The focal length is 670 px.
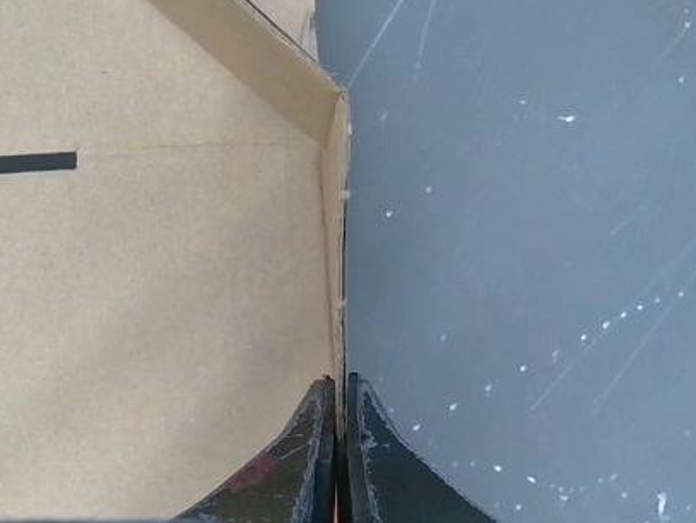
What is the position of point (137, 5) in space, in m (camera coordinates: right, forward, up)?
(-0.055, 0.178, 0.066)

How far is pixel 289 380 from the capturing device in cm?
19.2

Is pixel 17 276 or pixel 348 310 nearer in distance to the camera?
pixel 17 276

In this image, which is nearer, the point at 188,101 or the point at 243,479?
the point at 243,479

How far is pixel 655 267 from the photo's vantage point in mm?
258

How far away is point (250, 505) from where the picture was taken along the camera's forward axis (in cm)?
7.9

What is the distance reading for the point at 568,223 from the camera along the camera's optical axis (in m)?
0.24

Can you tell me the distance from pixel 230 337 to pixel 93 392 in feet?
0.13

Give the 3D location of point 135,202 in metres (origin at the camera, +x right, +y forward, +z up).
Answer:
(-0.057, 0.181, 0.016)

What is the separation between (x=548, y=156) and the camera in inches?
9.48

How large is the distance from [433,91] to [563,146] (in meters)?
0.05

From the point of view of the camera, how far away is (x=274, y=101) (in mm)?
184

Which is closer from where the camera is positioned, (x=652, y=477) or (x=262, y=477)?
(x=262, y=477)

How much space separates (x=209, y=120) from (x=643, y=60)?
0.17m

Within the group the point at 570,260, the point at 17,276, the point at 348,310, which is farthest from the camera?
the point at 570,260

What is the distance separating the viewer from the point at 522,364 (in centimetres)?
24.1

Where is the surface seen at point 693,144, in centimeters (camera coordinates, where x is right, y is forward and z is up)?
(13.5, 26.2, 4.6)

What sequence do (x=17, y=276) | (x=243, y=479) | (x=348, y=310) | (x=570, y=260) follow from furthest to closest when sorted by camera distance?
(x=570, y=260)
(x=348, y=310)
(x=17, y=276)
(x=243, y=479)

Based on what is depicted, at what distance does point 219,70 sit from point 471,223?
3.88 inches

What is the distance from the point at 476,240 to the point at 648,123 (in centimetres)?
8.6

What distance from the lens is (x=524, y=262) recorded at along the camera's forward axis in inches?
9.42

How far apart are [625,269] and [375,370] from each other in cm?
10.7

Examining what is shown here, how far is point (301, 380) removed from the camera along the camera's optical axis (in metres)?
0.19
